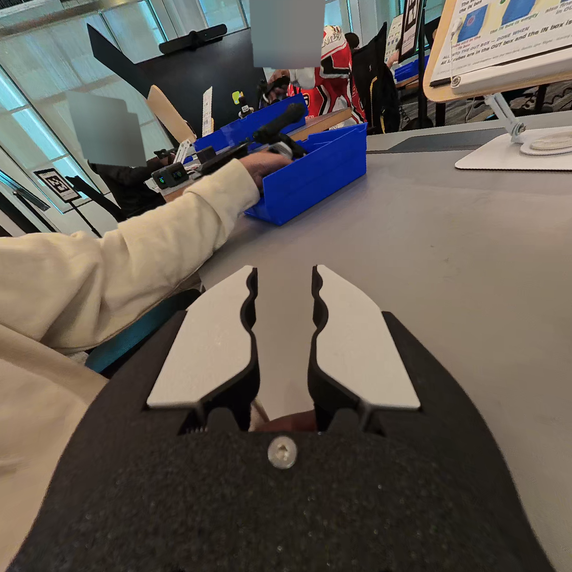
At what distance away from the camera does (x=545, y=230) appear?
0.26m

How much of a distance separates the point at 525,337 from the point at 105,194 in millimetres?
5152

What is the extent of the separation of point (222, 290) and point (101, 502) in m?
0.07

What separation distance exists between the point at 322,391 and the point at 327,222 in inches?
15.98

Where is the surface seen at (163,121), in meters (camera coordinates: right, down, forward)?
(-0.617, -0.832, 1.210)

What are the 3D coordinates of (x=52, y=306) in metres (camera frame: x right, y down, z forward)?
(-0.296, 0.026, 0.304)

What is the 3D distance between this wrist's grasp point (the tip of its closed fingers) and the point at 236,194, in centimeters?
36.1

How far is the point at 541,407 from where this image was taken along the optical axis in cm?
14.7

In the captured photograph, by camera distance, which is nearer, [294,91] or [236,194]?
[236,194]

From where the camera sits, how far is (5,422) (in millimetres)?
212

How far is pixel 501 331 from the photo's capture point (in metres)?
0.19

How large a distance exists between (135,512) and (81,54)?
18.466 feet

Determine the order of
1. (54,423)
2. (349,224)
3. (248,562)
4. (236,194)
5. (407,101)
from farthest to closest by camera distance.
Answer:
(407,101) → (236,194) → (349,224) → (54,423) → (248,562)

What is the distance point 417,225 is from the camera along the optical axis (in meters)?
0.34

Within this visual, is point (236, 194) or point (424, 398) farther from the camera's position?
point (236, 194)

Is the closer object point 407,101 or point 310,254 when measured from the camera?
point 310,254

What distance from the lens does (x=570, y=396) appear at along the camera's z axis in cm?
14.7

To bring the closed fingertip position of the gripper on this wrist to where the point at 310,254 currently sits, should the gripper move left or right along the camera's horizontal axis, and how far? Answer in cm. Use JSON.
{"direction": "right", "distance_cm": 3.9}

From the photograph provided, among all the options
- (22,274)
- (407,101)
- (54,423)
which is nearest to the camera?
(54,423)

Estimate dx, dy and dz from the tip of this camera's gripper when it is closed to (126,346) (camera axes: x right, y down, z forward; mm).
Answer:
(-271, 113, 266)

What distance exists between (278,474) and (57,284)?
39.8 centimetres

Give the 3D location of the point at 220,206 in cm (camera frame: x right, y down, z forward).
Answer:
(-12.2, -14.7, 44.3)

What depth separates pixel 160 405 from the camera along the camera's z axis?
62 mm

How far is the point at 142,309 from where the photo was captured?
0.41 meters

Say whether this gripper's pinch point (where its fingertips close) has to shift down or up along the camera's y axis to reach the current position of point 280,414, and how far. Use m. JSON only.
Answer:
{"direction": "down", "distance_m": 0.116}

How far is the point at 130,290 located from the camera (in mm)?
380

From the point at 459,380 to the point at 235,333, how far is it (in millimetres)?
177
